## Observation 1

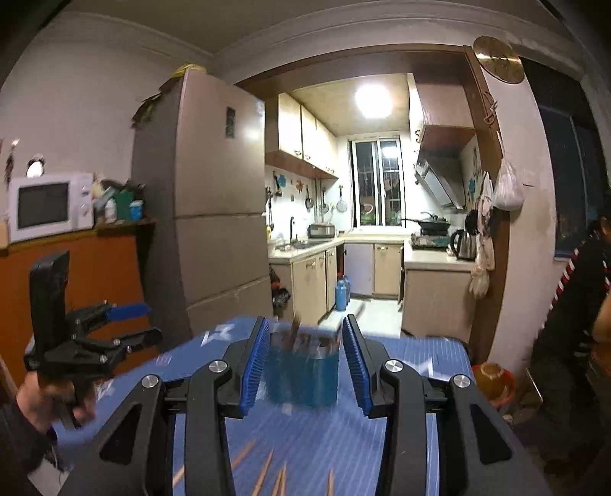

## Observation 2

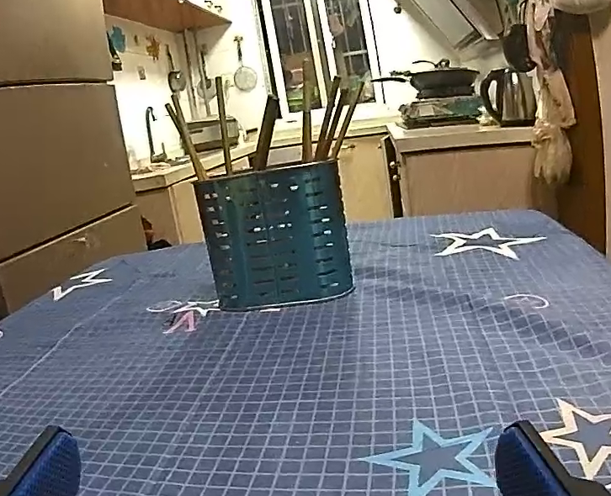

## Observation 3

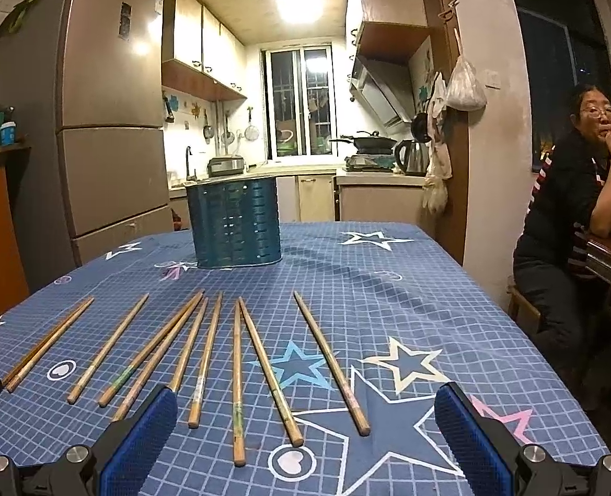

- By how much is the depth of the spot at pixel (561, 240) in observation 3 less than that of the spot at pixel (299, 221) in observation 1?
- 2.20 m
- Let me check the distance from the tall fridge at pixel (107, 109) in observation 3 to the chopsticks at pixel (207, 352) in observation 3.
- 1.04 m
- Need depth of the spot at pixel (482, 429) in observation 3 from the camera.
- 0.07 m
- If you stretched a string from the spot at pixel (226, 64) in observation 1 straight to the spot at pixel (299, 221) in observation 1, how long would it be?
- 2.07 m
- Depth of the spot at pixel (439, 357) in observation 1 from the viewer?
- 0.49 m
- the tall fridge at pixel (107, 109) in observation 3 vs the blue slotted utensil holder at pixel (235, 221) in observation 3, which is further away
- the tall fridge
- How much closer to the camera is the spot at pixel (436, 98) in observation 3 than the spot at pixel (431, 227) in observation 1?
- 0.51 m
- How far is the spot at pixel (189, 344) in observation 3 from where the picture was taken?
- 0.28 m
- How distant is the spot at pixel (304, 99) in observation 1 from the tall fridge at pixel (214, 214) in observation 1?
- 1.83 m
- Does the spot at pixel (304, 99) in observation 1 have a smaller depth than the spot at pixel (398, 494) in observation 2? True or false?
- false
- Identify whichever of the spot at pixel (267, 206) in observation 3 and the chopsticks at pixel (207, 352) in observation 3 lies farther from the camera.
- the spot at pixel (267, 206) in observation 3
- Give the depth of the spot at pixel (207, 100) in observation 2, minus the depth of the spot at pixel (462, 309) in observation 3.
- 3.14 m
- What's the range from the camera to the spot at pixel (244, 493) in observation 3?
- 0.13 m
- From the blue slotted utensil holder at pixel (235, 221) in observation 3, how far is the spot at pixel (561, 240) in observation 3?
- 0.98 m
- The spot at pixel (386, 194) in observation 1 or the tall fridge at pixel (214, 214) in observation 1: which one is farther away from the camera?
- the spot at pixel (386, 194) in observation 1
